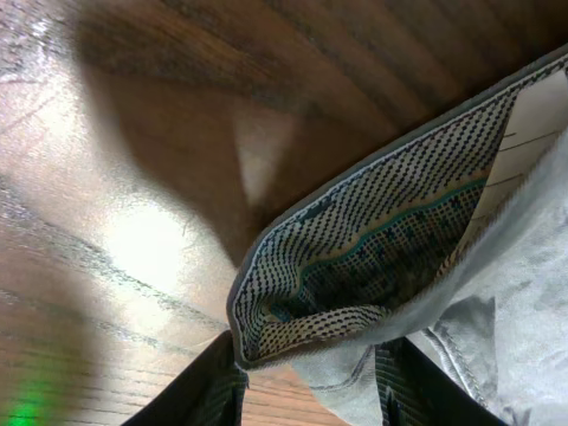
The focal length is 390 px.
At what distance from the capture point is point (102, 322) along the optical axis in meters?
0.11

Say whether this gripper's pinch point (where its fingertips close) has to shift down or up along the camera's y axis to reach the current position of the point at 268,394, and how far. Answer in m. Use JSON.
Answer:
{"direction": "down", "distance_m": 0.036}

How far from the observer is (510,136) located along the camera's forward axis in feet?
0.30

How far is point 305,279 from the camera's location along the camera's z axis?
0.348ft

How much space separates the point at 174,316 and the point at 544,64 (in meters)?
0.12

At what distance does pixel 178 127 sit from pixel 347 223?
4.7 cm

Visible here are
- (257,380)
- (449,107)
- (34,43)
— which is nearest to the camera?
(34,43)

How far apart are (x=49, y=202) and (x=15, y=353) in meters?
0.05

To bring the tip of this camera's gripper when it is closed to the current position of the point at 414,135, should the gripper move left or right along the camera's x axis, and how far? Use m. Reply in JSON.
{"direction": "right", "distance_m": 0.026}

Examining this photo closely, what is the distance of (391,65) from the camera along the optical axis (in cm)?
8.3

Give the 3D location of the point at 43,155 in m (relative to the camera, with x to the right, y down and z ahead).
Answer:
(-0.049, -0.012, 0.081)

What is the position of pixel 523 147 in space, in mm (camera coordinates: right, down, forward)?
(61, -17, 94)

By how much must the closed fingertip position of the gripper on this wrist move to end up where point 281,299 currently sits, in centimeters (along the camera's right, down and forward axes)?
(-0.7, -1.1, 0.8)

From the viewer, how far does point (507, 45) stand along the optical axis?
8.5cm

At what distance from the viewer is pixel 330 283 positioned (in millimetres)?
109

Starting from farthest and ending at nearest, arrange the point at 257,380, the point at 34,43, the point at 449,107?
the point at 257,380 > the point at 449,107 > the point at 34,43

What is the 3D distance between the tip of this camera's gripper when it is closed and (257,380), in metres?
0.06

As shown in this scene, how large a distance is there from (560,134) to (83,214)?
11.7 centimetres

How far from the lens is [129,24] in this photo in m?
0.07

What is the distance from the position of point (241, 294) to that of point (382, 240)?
0.132 ft

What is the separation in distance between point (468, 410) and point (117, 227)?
0.08 meters

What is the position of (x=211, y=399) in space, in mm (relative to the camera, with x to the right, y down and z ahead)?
(-13, 32, 67)

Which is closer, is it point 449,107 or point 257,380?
point 449,107

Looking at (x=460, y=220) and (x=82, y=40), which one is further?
(x=460, y=220)

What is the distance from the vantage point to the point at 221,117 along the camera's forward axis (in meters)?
0.08

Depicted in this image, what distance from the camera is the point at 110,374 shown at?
0.12 meters

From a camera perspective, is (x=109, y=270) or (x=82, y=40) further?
(x=109, y=270)
